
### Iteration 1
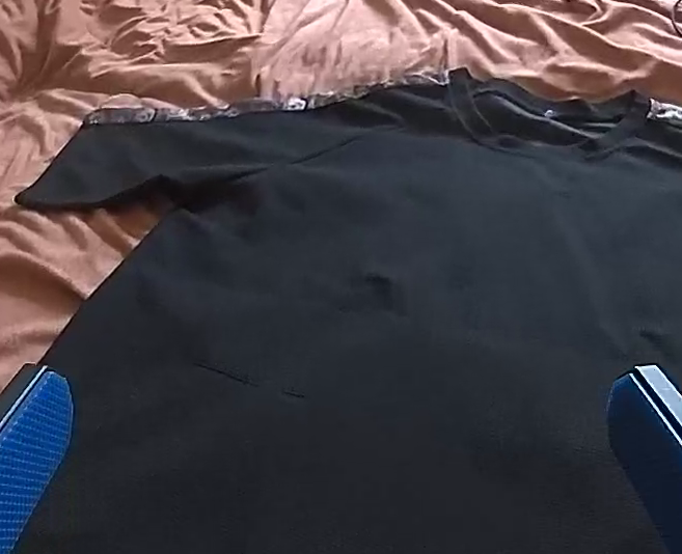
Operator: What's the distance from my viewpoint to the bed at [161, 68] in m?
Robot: 0.760

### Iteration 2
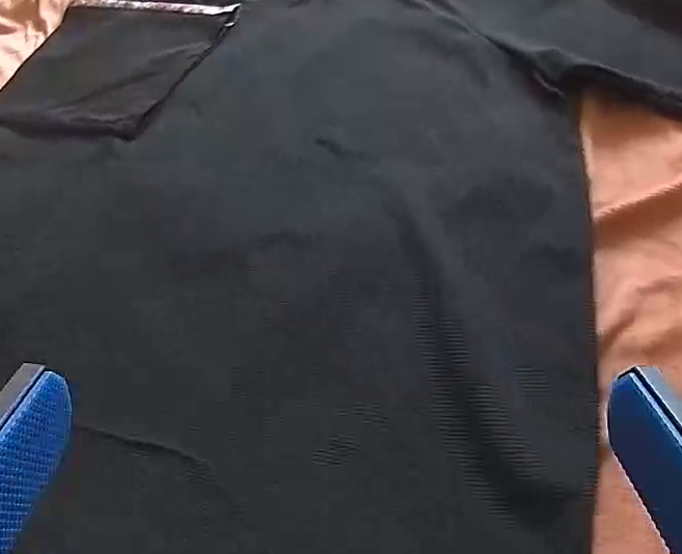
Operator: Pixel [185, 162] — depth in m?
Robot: 0.519
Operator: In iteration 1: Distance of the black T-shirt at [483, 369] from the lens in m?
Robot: 0.386
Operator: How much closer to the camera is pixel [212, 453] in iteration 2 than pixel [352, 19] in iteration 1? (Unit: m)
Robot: 0.414
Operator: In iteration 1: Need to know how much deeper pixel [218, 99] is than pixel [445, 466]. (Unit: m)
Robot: 0.368
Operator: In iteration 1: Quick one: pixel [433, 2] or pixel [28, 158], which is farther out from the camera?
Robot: pixel [433, 2]
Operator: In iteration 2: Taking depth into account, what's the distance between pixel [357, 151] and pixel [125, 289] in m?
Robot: 0.205
